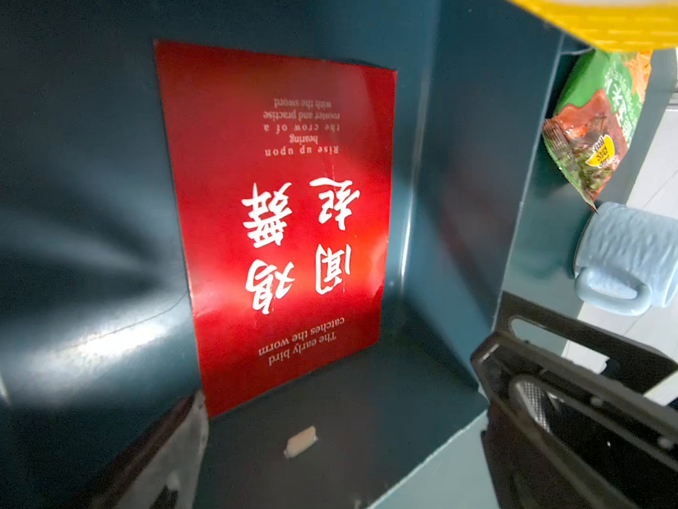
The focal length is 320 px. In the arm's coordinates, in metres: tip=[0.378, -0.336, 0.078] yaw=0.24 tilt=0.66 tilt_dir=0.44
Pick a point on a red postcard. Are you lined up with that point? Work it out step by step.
Red postcard: at (280, 127)
Spot straight below the gripper: (264, 320)
Offset right in the image: about 0.013 m
Offset up in the image: about 0.076 m
Image right, in the arm's axes = (cos(yaw), sin(yaw)) = (cos(0.24), sin(0.24)) = (0.971, 0.238)
Image up, in the arm's axes = (-sin(yaw), cos(yaw)) = (-0.238, 0.971)
Move = offset right * image right + offset up * image up = 0.013 * (0.971, 0.238) + 0.076 * (-0.238, 0.971) = (-0.005, 0.077) m
Target = tip + move = (0.378, -0.336) + (-0.005, 0.077) = (0.373, -0.259) m
Length of the move = sqrt((-0.005)^2 + 0.077^2) = 0.077 m
Lined up (within 0.02 m)? 0.077 >= 0.02, so no
